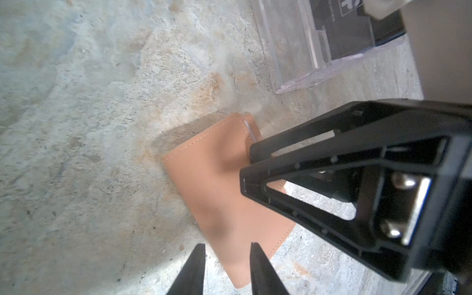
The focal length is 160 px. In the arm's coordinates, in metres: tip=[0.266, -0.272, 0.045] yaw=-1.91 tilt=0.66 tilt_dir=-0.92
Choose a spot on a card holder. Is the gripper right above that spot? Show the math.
Card holder: pixel (212, 194)
Spot straight below the gripper: (211, 232)
Gap right in the image ≈ 0.000 m
Gap up in the image ≈ 0.025 m
Image right, in the arm's axes = (cos(yaw), sin(yaw)) = (cos(-1.91), sin(-1.91)) = (-0.333, -0.943)
Image up, in the arm's axes = (-sin(yaw), cos(yaw)) = (0.943, -0.333)
Move = gap right × image right + gap up × image up = 0.000 × (-0.333, -0.943) + 0.025 × (0.943, -0.333) = (0.024, -0.008) m
Goal = tip + move = (0.266, -0.272) + (0.024, -0.008) = (0.290, -0.280) m
Distance to move = √(0.024² + (-0.008)²) = 0.025 m
Lined up (within 0.02 m)? 0.025 ≥ 0.02, so no
